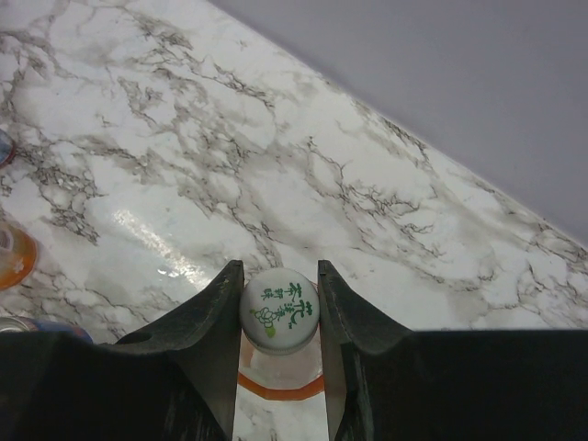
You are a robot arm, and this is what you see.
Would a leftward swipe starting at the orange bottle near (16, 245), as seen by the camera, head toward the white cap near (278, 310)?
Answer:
no
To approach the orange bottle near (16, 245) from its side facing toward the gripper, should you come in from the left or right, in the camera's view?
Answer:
right
